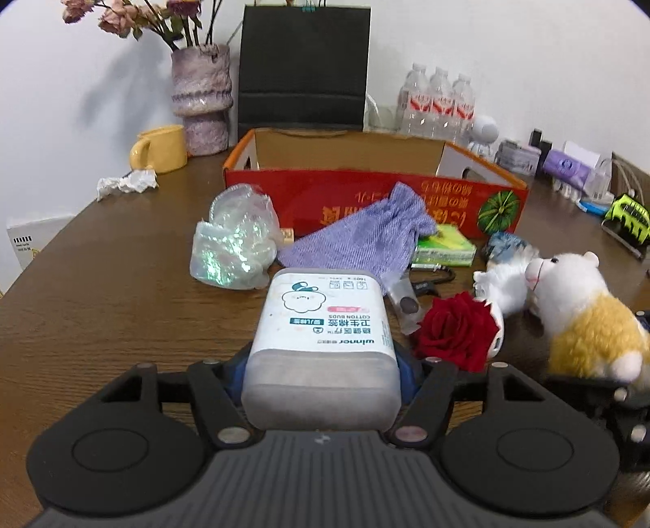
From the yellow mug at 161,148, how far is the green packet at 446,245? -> Looks like 0.490 m.
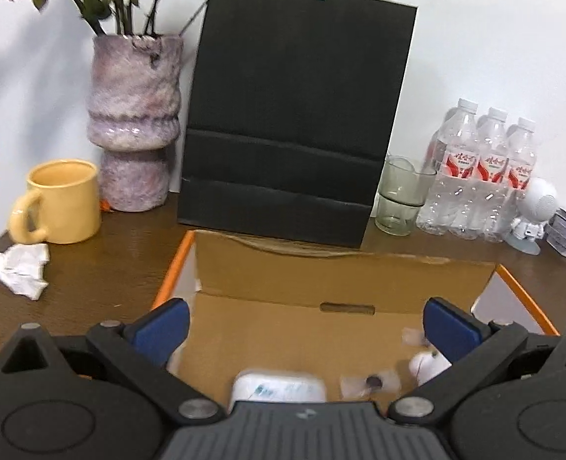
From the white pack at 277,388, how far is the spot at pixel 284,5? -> Looks like 0.397 m.
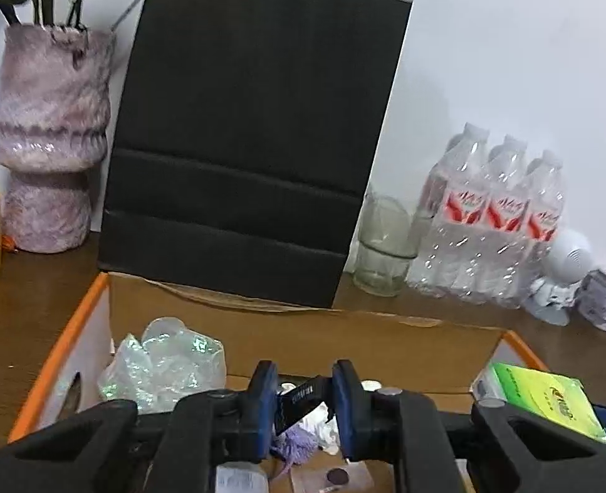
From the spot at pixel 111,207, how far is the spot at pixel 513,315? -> Looks like 0.525 m.
